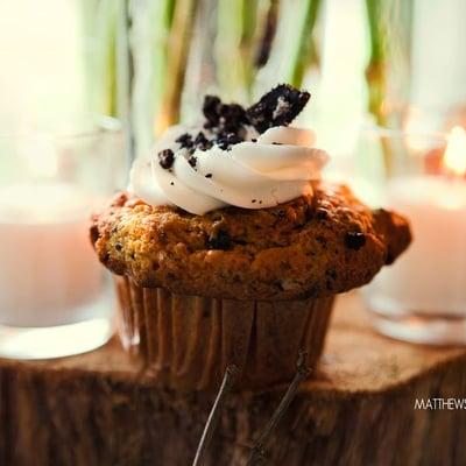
[INFO] closest to lens, the glass votive holder at (450, 223) or the white frosting swirl at (230, 173): The white frosting swirl
[INFO] the cookies and cream cupcake at (238, 246) real width: 8.6 cm
[INFO] the crushed oreo cookie piece at (277, 107) estimated length: 1.8 cm
